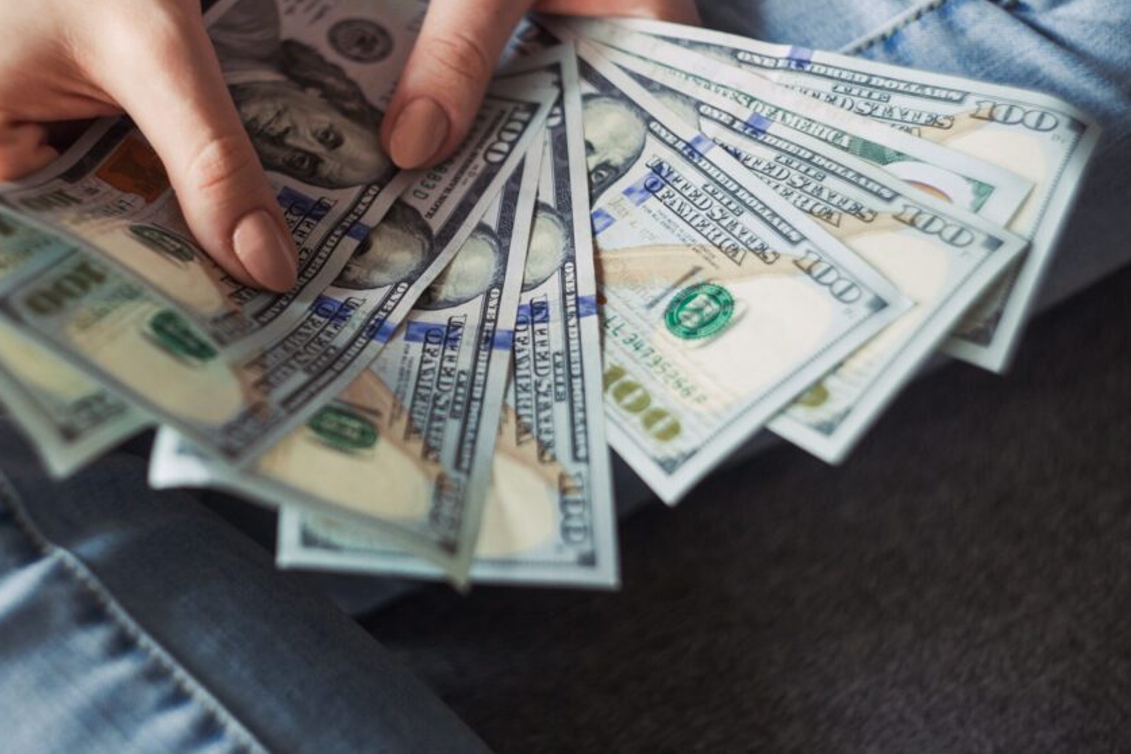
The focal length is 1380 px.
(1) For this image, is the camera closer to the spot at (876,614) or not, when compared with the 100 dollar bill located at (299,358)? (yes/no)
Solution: No.
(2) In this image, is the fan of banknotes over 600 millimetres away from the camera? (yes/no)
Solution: No.
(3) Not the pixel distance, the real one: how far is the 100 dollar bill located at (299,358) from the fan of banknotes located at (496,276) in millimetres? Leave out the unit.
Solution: 60
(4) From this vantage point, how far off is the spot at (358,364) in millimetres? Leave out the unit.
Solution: 318
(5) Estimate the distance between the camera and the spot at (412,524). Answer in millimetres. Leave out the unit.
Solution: 280
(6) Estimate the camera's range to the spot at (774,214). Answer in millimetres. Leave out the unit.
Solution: 343
